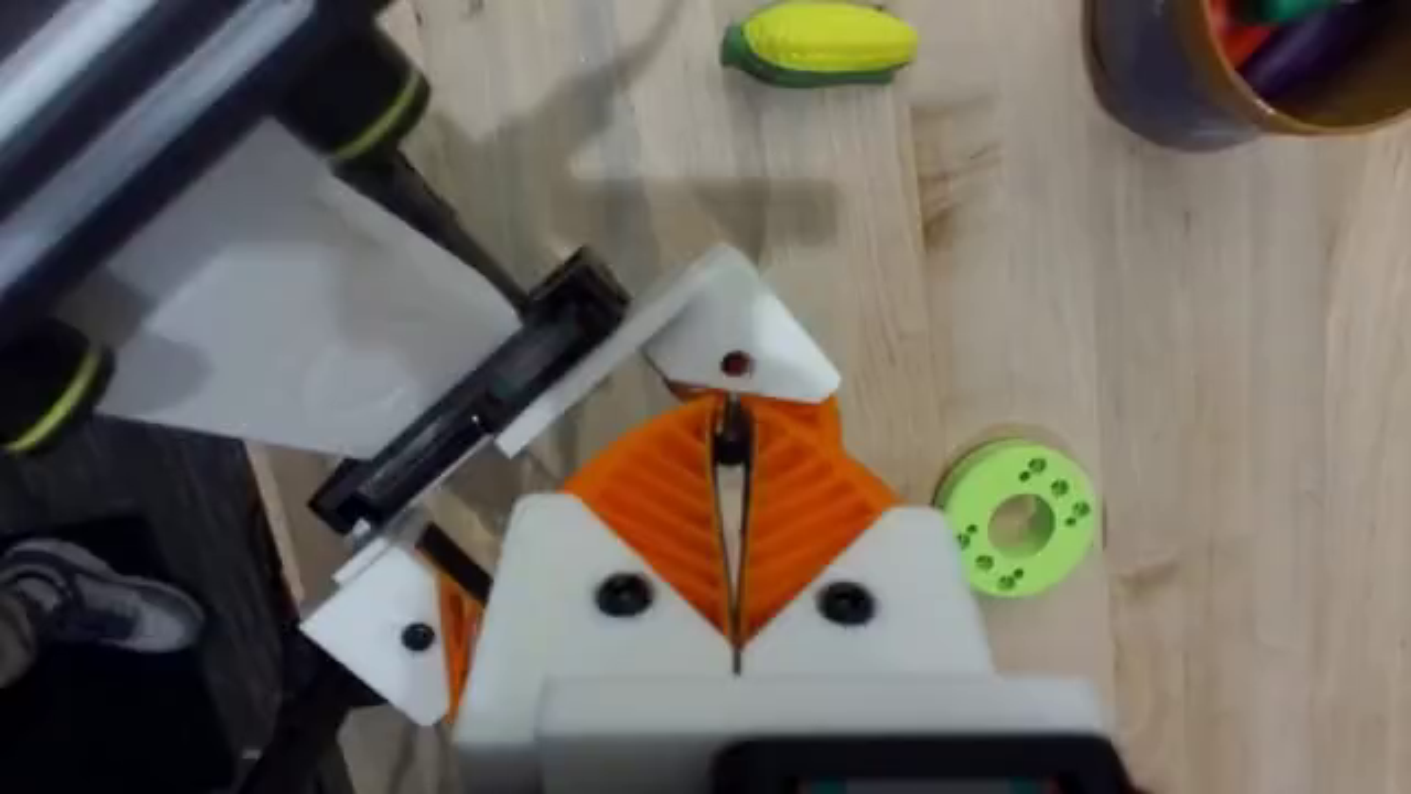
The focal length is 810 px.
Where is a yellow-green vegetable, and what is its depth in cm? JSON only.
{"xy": [805, 45], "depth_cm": 36.1}
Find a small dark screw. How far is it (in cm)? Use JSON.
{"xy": [625, 592], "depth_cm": 13.9}
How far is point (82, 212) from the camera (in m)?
0.095
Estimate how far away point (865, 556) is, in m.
0.149
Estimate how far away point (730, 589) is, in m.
0.148
